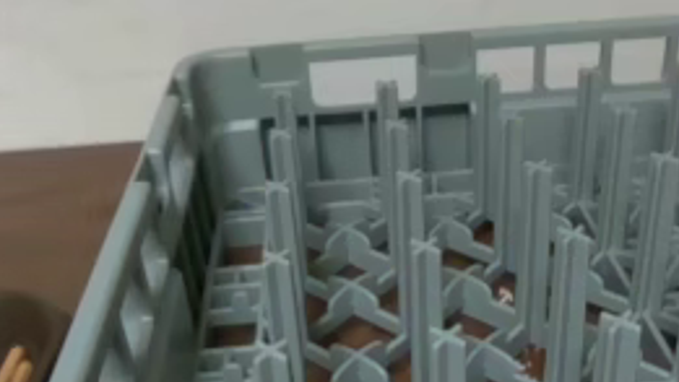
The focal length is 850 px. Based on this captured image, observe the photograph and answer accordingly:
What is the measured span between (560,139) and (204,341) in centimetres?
22.8

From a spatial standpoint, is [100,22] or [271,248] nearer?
[271,248]

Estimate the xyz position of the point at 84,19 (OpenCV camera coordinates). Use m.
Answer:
(-0.170, -0.115, 0.582)

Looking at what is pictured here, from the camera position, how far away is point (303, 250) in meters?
0.42

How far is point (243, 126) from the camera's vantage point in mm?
481

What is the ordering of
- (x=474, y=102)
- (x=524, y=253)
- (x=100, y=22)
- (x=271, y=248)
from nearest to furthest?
(x=524, y=253), (x=271, y=248), (x=474, y=102), (x=100, y=22)

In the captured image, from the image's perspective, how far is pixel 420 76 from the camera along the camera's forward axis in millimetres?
480

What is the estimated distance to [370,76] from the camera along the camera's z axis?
0.50 metres

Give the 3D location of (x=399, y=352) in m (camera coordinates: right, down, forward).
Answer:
(0.027, 0.070, 0.364)

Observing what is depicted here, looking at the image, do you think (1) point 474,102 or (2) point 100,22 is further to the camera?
(2) point 100,22

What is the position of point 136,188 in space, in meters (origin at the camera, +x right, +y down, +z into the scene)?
(-0.077, -0.001, 0.329)

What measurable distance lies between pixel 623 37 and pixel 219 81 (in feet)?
0.73

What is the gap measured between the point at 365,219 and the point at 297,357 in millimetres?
149

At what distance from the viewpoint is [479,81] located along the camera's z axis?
0.47 m

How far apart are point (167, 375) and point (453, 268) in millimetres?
176

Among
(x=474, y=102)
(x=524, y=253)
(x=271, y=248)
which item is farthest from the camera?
(x=474, y=102)

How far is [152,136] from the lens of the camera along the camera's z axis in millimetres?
377

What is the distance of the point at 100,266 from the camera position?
0.912 ft

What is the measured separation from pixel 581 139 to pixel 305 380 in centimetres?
21.0

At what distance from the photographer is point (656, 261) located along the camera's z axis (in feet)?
1.20

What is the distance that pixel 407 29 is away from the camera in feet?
1.92

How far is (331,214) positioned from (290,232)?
0.10 m
